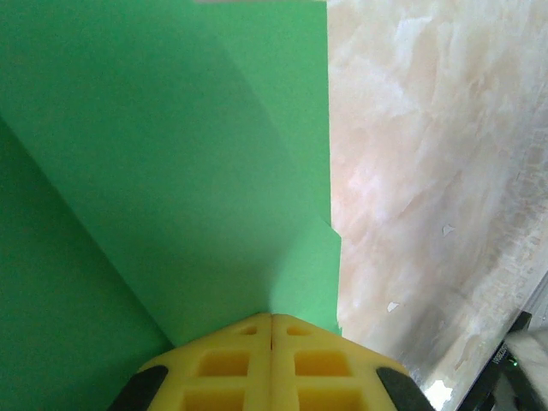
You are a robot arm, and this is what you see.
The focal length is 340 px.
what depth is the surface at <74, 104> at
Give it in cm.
5.0cm
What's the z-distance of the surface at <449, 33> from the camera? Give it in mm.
120mm
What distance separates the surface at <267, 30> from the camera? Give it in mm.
69mm
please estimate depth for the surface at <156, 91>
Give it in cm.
5.7cm
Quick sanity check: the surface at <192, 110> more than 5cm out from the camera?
Yes
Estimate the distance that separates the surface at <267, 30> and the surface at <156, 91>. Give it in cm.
2.8cm
